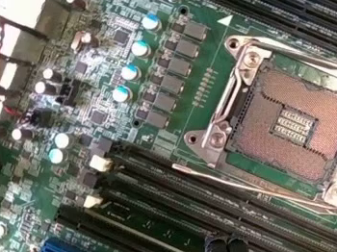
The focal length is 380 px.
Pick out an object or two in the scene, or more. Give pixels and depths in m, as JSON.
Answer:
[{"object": "green motherboard", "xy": [123, 52], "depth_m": 0.214}, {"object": "empty processor socket", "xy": [295, 121], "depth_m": 0.200}]

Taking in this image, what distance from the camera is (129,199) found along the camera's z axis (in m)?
0.21

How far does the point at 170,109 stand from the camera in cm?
20.3

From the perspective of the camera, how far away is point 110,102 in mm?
215

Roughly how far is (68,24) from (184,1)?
66mm

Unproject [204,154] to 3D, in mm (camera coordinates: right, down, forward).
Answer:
(20, 16, 206)

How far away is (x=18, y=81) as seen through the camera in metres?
0.21

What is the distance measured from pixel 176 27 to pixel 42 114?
0.281ft

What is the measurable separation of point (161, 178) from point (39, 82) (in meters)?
0.08

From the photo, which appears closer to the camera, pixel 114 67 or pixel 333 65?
pixel 333 65

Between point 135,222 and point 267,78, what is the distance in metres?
0.10

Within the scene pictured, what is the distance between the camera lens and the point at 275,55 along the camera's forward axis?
201mm

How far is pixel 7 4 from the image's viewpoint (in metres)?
0.19

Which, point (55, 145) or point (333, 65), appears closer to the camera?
point (333, 65)

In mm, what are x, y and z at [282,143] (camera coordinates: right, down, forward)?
(61, 10, 199)

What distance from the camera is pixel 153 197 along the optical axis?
20.6cm

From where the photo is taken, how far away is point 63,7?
8.22 inches
